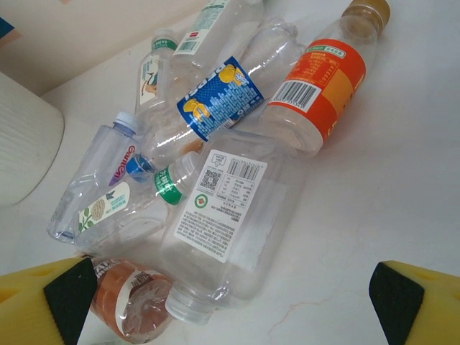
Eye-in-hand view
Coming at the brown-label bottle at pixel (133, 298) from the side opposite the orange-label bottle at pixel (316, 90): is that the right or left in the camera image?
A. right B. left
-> B
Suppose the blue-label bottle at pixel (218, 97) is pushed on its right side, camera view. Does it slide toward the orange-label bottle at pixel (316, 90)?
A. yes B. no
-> B
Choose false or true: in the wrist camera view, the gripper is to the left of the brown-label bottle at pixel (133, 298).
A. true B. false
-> B
